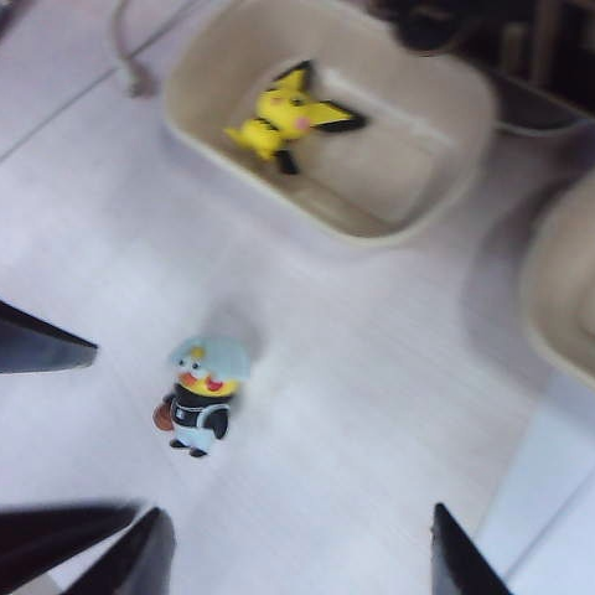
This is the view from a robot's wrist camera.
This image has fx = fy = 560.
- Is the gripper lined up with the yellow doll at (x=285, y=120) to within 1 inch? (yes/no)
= no
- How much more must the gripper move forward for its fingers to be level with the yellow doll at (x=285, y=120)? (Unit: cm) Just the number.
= 28.9
